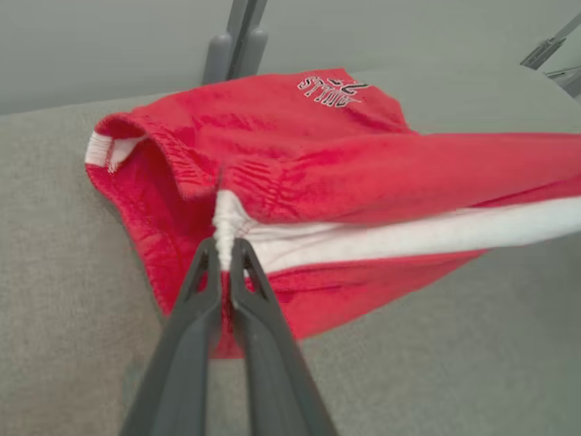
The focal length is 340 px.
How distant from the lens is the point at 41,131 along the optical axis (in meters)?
0.229

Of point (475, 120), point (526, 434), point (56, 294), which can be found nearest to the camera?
point (56, 294)

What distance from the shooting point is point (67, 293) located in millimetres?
178

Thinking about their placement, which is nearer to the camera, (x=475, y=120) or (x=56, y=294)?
(x=56, y=294)

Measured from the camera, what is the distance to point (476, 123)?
1.518ft

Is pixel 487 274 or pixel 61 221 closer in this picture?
pixel 61 221

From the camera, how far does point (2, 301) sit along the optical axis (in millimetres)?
162

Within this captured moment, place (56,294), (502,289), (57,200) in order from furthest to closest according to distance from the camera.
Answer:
1. (502,289)
2. (57,200)
3. (56,294)

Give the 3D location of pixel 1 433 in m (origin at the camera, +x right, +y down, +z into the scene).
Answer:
(-0.135, 0.102, 0.135)

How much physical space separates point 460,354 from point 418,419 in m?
0.062

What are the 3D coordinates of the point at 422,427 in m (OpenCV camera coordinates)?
(0.081, 0.130, 0.221)

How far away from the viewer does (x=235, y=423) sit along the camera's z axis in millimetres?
179

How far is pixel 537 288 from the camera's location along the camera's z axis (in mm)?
337

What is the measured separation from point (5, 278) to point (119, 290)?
6.4 cm

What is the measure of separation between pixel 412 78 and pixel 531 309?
1.024 ft

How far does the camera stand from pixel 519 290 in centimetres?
32.4

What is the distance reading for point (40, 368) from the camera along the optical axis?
154mm

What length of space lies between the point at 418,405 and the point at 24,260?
0.259 metres

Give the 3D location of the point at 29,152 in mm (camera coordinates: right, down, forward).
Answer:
(-185, -47, 216)

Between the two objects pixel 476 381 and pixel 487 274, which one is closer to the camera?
pixel 476 381

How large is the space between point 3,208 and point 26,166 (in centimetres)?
3.7

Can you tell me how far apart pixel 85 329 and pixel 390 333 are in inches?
7.66

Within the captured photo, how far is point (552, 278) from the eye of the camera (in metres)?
0.353
